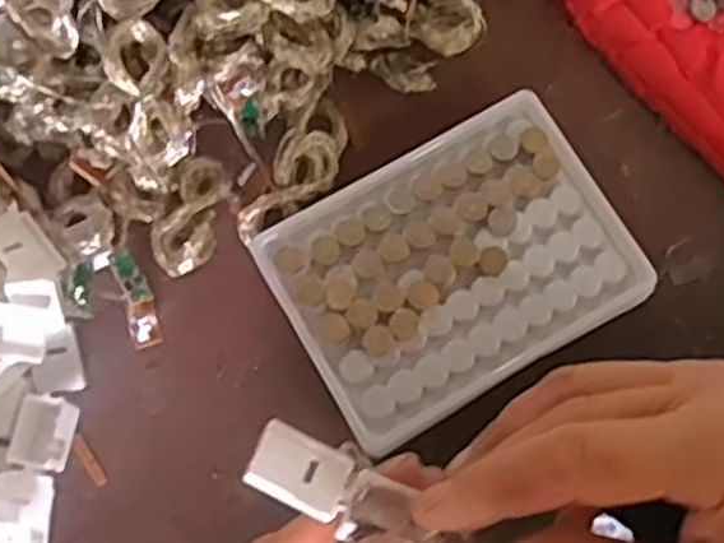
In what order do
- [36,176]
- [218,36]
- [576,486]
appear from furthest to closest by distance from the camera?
[36,176], [218,36], [576,486]

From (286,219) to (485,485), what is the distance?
155mm

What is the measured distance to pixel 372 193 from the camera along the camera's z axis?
365 millimetres

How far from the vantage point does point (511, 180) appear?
36.1cm

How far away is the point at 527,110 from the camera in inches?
14.62

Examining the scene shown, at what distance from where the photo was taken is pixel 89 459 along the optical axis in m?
0.360

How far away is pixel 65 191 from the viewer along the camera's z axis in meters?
0.378

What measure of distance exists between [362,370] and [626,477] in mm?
131

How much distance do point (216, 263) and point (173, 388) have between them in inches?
2.07

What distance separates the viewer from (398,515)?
0.859 feet

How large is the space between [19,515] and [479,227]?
0.664 ft

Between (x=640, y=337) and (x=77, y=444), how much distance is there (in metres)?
0.227

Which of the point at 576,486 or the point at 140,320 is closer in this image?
the point at 576,486

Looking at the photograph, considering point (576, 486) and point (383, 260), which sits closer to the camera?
point (576, 486)

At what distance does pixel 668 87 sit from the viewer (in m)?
0.390

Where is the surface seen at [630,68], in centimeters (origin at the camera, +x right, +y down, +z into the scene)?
(11.6, -8.8, 39.3)

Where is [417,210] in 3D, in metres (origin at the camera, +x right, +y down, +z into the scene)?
(0.022, -0.024, 0.358)

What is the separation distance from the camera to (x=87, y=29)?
13.86 inches

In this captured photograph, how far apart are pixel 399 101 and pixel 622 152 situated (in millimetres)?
97

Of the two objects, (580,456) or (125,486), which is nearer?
(580,456)

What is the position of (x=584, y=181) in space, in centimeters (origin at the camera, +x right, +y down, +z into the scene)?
(8.8, -3.6, 36.2)

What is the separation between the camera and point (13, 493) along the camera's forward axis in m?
0.342

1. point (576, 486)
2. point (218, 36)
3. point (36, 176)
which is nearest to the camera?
point (576, 486)
